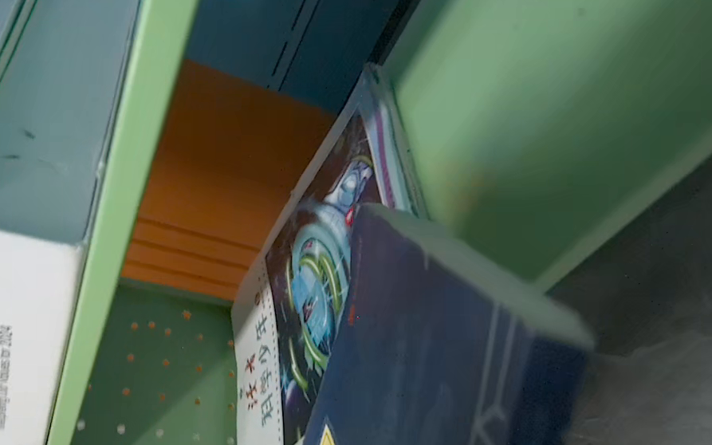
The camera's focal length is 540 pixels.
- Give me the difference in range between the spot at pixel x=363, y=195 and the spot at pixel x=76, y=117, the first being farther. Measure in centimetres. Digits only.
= 13.7
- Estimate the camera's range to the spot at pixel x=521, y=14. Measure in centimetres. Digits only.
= 24.8
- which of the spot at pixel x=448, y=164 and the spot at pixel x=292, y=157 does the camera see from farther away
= spot at pixel x=292, y=157
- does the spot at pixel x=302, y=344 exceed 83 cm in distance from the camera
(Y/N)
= N.
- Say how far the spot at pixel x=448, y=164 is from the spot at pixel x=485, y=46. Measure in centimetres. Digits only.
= 5.3
